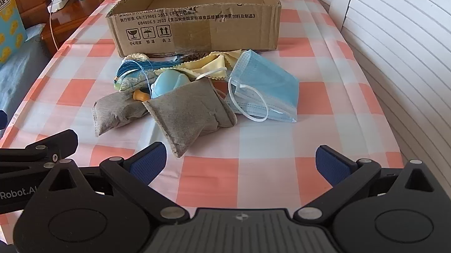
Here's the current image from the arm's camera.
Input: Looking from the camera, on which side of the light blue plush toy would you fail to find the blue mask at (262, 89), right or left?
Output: Left
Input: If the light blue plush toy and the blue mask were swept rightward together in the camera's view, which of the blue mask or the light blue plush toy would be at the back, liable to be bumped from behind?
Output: The light blue plush toy
